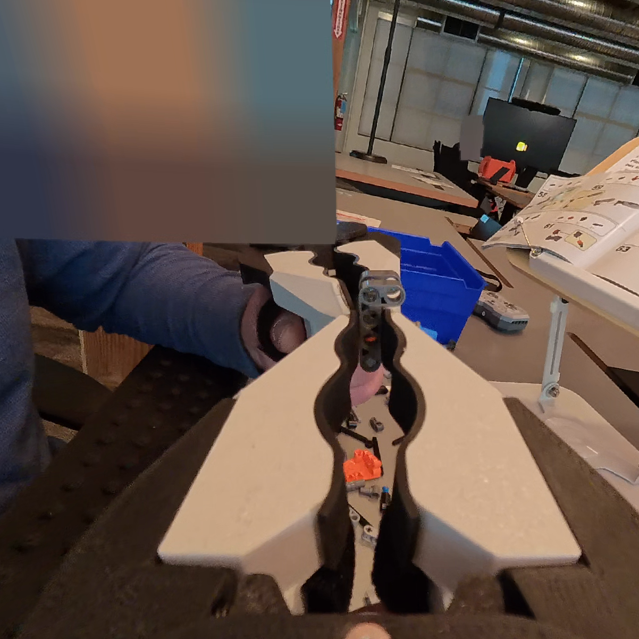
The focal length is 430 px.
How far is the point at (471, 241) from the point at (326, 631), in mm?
1509
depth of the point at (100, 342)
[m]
0.859
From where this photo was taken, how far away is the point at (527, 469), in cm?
7.1
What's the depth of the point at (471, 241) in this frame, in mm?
1431
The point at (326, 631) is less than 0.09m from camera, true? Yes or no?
Yes.
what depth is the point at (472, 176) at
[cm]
479.5
